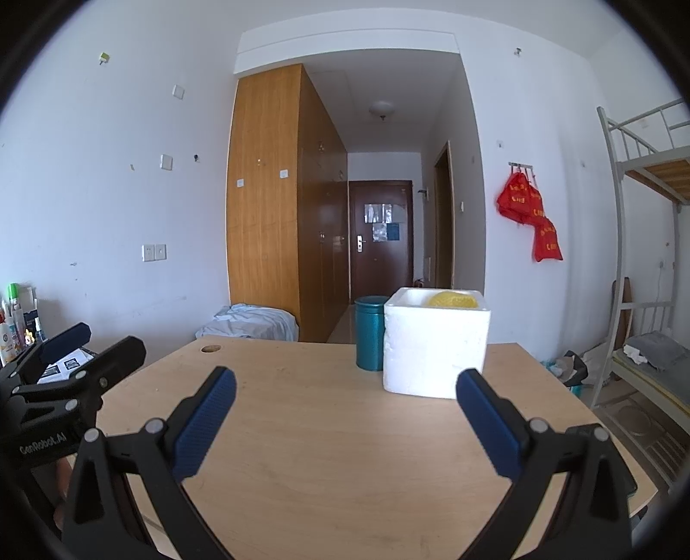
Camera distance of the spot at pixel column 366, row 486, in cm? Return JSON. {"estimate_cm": 23.6}
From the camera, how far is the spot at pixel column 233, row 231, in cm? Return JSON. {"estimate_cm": 181.7}
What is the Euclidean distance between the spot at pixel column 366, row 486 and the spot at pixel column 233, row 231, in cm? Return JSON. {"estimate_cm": 191.9}
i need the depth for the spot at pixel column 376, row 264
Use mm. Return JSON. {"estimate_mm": 4144}
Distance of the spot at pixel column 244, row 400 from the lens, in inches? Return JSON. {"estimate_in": 16.2}
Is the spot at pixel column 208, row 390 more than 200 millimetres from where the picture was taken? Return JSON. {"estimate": false}
